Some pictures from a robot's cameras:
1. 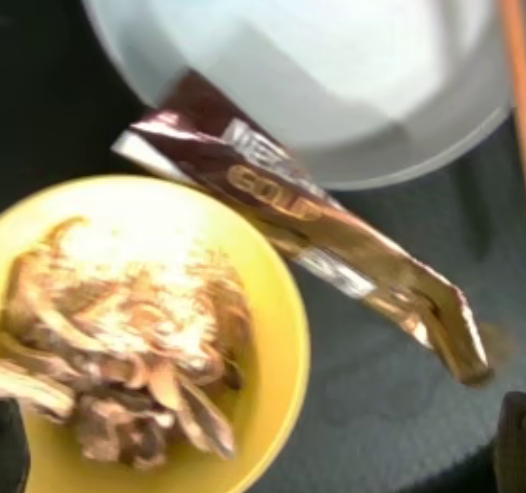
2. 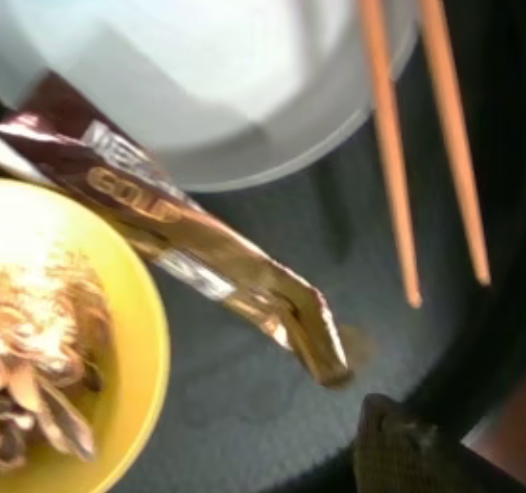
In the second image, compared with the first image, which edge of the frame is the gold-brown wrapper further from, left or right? right
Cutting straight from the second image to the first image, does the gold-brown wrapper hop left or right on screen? right
